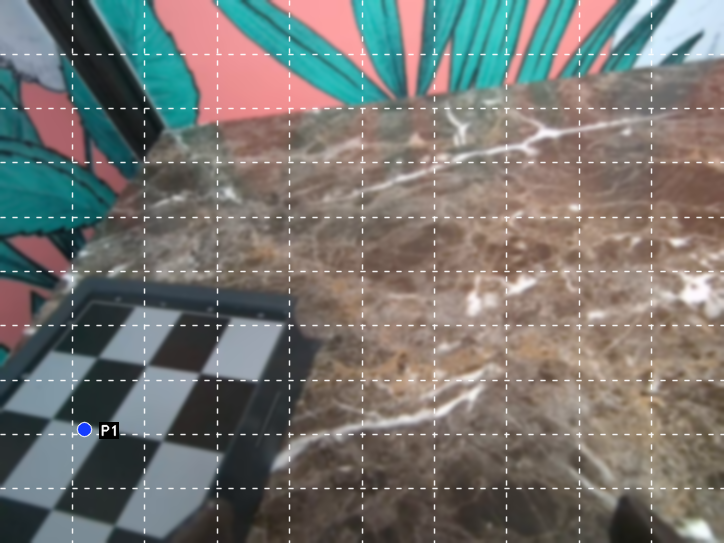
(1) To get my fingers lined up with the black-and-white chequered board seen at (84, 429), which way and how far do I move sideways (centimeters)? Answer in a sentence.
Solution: That's 13.3 cm to the left.
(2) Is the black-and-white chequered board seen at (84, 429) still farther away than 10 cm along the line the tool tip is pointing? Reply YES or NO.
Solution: NO
